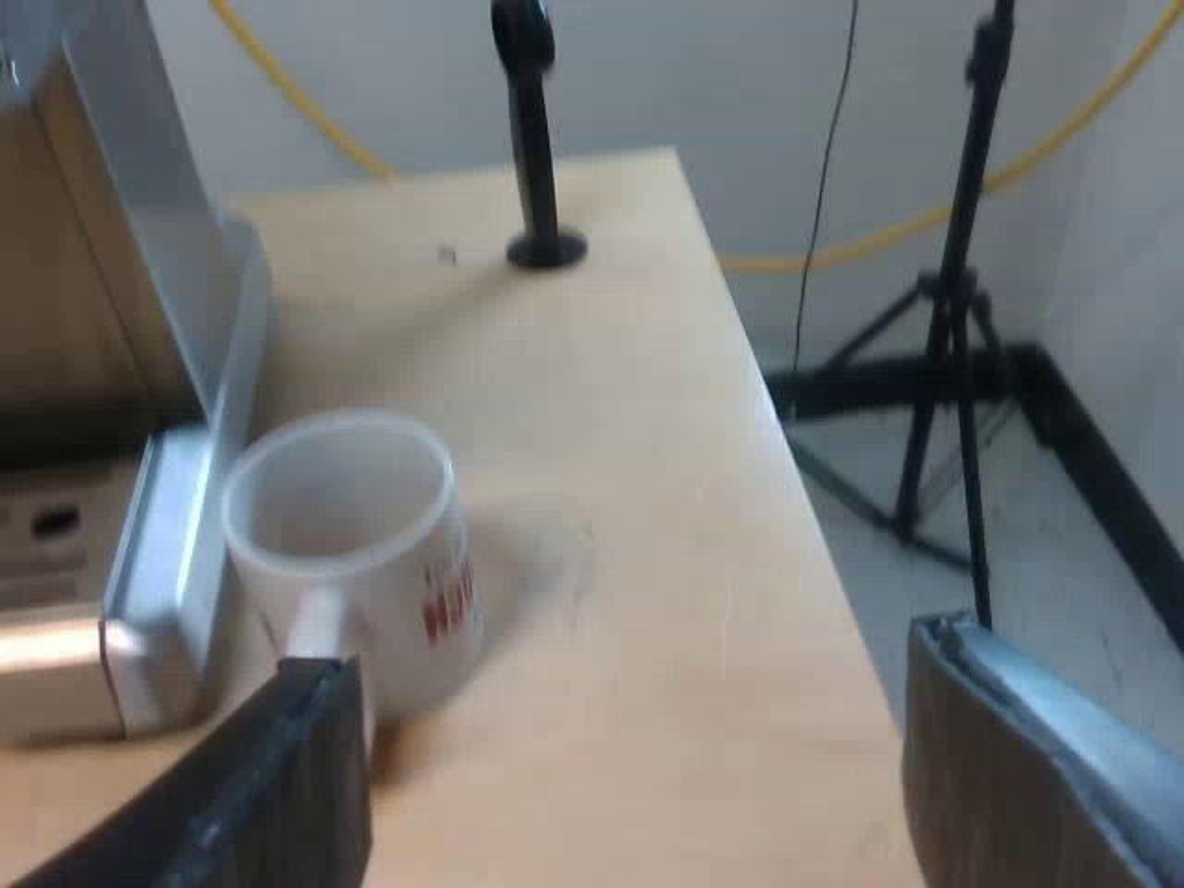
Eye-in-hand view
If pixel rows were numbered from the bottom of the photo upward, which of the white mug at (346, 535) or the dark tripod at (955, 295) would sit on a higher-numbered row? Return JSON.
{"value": "the dark tripod"}

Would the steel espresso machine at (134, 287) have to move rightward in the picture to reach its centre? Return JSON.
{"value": "yes"}

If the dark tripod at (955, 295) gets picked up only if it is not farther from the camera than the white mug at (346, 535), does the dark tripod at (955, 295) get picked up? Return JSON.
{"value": "no"}

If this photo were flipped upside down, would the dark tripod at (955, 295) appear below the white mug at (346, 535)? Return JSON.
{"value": "yes"}

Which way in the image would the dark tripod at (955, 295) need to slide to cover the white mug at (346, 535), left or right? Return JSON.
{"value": "left"}

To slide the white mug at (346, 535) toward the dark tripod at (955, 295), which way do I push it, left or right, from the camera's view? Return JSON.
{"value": "right"}

